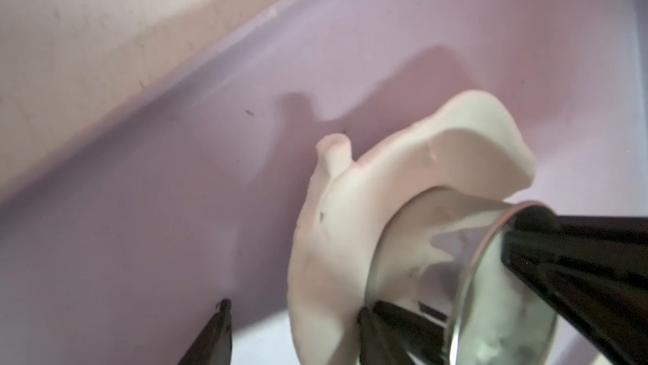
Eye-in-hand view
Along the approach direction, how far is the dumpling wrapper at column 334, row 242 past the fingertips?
8mm.
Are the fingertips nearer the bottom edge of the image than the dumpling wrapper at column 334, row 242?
Yes.
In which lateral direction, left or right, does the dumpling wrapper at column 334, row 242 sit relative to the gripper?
Right.
